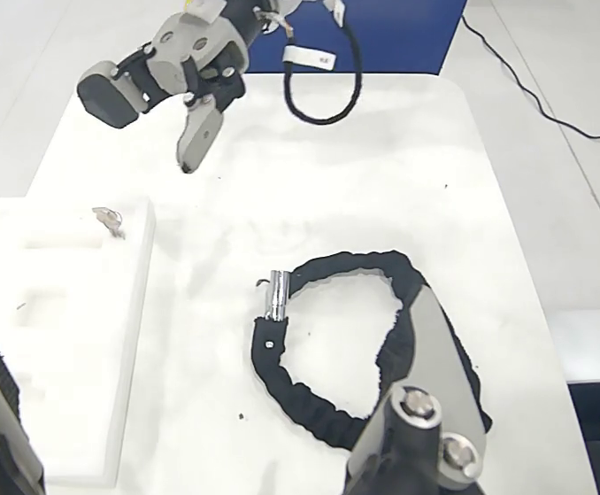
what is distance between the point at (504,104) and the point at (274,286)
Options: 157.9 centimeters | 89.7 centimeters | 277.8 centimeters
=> 157.9 centimeters
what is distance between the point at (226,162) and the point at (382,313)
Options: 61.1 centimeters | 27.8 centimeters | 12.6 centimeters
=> 27.8 centimeters
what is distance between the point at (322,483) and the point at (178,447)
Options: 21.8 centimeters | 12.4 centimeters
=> 12.4 centimeters
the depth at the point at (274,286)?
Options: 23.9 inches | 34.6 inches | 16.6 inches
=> 16.6 inches
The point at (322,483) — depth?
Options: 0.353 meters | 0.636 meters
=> 0.353 meters
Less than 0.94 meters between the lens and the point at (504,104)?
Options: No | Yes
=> No
